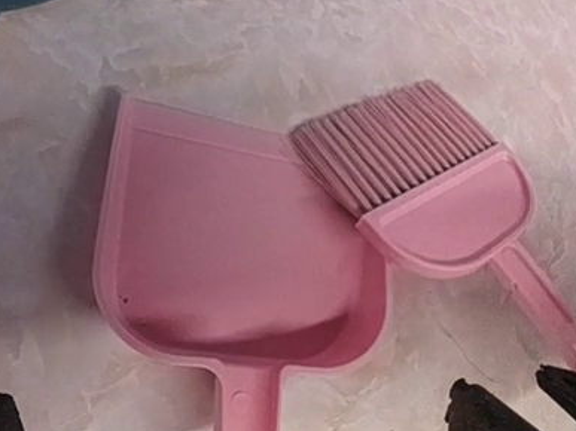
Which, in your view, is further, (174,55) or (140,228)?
(174,55)

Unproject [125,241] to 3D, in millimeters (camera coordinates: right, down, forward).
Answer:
(-75, 13, 237)

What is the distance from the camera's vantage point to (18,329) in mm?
210

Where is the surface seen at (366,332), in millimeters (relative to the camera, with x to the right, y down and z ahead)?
(39, 57, 251)

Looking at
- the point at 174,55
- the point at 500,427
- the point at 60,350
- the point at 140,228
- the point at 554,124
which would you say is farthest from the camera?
the point at 554,124

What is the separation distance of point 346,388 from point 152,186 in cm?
14.1

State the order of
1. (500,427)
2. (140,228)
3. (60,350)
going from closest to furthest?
(500,427)
(60,350)
(140,228)

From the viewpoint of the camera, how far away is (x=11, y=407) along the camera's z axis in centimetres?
8.9

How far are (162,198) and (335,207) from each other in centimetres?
9.1

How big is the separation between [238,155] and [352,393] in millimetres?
136

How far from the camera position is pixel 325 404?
0.25m

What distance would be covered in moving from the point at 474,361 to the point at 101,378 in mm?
207

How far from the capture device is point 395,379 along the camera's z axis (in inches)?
10.71

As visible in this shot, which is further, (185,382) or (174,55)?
(174,55)

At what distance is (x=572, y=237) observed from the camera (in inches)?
13.76

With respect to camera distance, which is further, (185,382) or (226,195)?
(226,195)

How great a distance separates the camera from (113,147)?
240 mm

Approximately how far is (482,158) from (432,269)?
0.251 ft

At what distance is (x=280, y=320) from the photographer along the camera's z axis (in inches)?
10.08

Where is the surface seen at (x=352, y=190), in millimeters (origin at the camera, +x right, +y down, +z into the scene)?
(32, -12, 261)

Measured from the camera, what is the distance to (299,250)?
10.56 inches

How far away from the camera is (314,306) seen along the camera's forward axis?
0.867ft
